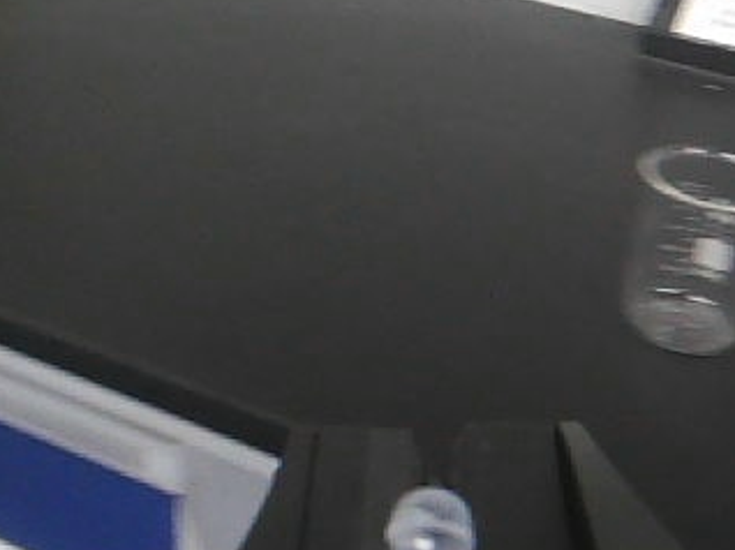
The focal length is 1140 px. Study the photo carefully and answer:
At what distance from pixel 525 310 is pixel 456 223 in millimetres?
107

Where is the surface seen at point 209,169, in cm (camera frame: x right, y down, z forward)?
(-10.7, -7.1, 77.5)

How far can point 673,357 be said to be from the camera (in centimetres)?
62.3

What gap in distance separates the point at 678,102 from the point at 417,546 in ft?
3.003

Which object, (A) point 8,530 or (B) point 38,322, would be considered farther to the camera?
(A) point 8,530

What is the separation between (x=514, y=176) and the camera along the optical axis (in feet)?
2.640

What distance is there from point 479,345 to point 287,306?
10.9 cm

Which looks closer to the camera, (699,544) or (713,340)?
(699,544)

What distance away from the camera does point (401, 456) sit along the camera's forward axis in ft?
0.370

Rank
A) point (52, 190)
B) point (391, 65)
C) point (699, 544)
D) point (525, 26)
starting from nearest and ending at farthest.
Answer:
point (699, 544) → point (52, 190) → point (391, 65) → point (525, 26)

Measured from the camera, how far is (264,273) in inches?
26.26

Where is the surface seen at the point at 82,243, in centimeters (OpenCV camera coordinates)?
(-16.7, -1.9, 68.1)

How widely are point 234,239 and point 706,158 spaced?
0.284 m

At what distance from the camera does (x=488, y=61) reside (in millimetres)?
1007

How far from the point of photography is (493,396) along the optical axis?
582 millimetres

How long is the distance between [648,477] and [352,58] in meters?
0.548

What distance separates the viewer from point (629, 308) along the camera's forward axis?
0.645m

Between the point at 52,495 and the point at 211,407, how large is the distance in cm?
19.5

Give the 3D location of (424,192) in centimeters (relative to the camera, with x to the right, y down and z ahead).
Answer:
(3.9, -5.6, 77.2)

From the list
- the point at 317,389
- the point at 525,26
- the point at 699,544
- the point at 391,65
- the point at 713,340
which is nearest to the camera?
the point at 699,544

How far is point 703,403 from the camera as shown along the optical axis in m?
0.591

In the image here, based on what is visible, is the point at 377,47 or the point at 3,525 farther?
the point at 377,47

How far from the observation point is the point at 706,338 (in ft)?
2.040
